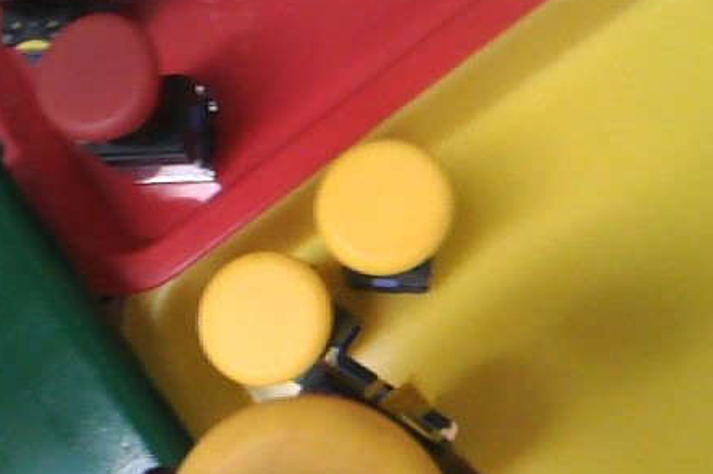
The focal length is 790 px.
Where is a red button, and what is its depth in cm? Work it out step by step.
Position in the image: (97, 83)
Edges: (84, 16), (109, 139)
Size in the image = √((109 - 84)² + (139 - 16)²) = 126 px
Actual size ≈ 3.6 cm
Distance from the camera = focal length × actual size / size in the image = 790 × 3.6 / 126 = 22.6 cm
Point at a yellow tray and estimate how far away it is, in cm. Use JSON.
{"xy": [613, 334], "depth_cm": 27.6}
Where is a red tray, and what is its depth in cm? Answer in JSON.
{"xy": [337, 28], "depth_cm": 30.2}
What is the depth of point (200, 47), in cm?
30.8
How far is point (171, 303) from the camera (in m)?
0.27
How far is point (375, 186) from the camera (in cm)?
21.7
